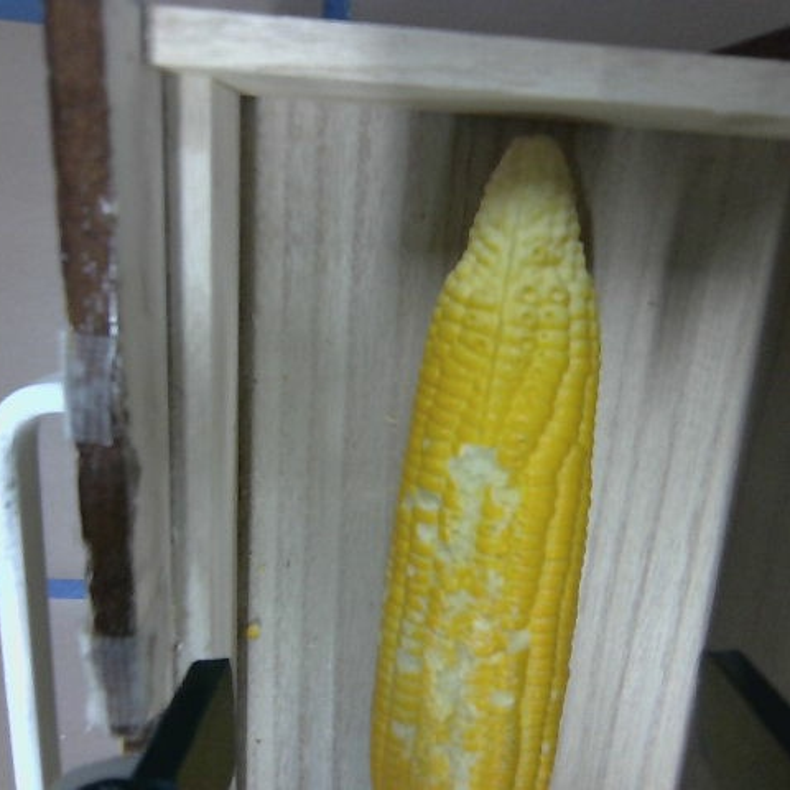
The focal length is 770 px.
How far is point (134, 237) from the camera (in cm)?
13.2
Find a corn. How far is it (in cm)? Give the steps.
Position in the image: (489, 534)
Opposite edges: (404, 456), (589, 479)
Span in pixels = √((589 - 404)² + (479 - 456)²) = 186 px
Actual span ≈ 4.1 cm
Depth = focal length · actual span / span in pixels = 770 · 4.1 / 186 = 17.0 cm
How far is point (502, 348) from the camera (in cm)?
15.9
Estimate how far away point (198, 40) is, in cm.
13.4
